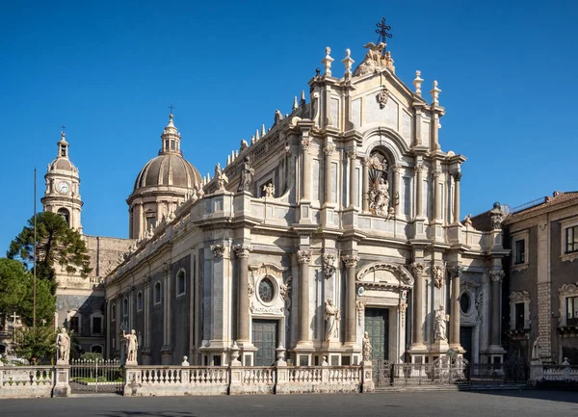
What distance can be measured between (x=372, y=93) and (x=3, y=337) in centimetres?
4572

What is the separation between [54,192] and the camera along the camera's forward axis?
78.2m

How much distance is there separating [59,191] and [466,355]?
50.3 m

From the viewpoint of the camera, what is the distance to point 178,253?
40375mm

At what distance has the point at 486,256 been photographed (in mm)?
43156

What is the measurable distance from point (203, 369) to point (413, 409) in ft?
29.3

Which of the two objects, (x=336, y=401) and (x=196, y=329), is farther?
(x=196, y=329)

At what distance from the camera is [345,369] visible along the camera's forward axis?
3072 cm

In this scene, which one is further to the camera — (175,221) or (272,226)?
(175,221)

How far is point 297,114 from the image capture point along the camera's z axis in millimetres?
40156

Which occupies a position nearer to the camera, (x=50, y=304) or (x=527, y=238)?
(x=527, y=238)

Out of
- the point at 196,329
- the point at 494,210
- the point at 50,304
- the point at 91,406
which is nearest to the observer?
the point at 91,406

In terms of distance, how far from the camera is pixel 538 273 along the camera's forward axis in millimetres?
40531

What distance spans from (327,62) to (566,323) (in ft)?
58.5

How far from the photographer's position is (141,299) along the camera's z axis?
51.1 m

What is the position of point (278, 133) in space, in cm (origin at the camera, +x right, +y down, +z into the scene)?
(-53, -392, 3962)

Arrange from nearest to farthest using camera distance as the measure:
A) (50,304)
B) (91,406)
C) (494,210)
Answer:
(91,406) → (494,210) → (50,304)

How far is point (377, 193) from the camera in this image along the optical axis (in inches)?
1574

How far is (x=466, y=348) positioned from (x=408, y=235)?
760cm

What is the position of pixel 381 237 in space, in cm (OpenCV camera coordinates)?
(477, 148, 3894)

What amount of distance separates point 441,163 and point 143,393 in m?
22.2

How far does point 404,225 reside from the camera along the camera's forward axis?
133ft

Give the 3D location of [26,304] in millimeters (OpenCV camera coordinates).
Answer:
(-19043, 6988, 55094)
